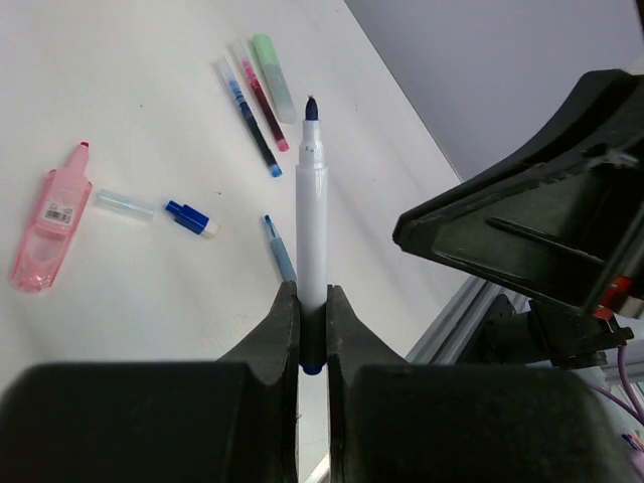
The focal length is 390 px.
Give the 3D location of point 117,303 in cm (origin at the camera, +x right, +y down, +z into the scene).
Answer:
(-13.6, 3.8, 25.6)

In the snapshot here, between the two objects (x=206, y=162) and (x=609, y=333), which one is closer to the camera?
(x=206, y=162)

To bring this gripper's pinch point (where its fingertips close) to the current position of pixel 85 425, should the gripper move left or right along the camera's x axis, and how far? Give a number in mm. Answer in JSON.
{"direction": "left", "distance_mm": 17}

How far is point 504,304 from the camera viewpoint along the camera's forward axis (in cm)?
57.9

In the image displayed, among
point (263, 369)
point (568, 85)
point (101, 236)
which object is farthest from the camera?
point (568, 85)

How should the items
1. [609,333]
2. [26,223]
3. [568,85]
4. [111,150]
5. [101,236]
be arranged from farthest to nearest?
1. [568,85]
2. [609,333]
3. [111,150]
4. [101,236]
5. [26,223]

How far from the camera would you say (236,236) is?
1.115 feet

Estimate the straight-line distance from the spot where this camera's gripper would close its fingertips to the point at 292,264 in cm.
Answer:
21.9

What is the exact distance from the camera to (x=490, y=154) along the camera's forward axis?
0.741m

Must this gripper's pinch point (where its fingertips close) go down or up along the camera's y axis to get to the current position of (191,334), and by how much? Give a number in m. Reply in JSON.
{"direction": "down", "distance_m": 0.045}

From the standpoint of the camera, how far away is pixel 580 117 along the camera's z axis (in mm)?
168

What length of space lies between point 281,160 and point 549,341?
361 millimetres

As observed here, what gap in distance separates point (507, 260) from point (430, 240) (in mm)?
35

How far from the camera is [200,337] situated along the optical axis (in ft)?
0.928

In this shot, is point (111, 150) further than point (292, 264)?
No

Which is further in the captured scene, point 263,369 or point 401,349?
point 401,349

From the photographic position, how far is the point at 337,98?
54.4cm

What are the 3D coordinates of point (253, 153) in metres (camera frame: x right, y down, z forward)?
(-0.071, -0.092, 0.394)

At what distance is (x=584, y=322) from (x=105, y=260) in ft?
1.512

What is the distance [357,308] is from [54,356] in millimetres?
258

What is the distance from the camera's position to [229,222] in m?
0.341

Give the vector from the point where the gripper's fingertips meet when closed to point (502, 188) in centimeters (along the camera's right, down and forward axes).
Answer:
(7.2, -4.2, 0.4)

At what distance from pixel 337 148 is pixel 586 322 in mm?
343

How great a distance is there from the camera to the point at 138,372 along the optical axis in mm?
34

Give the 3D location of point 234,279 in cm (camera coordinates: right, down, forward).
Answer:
(-7.2, 2.8, 32.1)

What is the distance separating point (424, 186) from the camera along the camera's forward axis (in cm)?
59.9

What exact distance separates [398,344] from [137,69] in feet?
1.198
